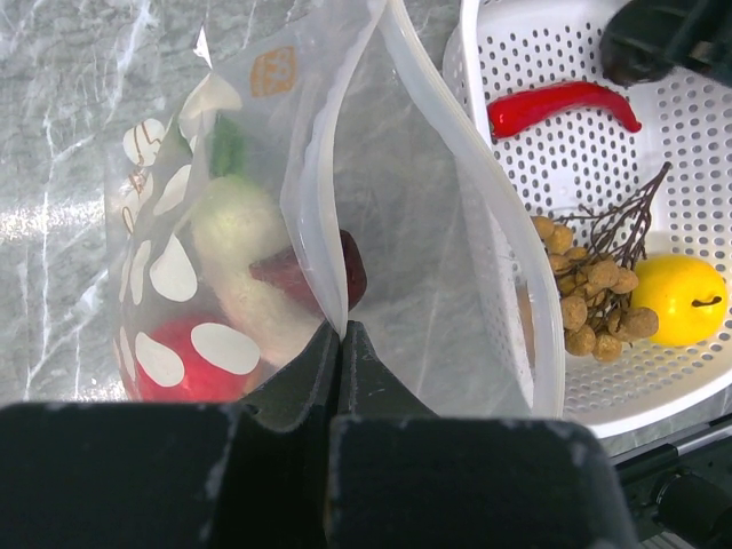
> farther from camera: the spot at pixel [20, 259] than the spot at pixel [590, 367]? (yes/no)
no
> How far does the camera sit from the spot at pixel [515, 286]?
29.4 cm
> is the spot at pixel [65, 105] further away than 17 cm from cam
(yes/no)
yes
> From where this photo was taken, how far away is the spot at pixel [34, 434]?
3.2 cm
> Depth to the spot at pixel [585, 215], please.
40.0 cm
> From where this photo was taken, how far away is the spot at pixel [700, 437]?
47.3 cm
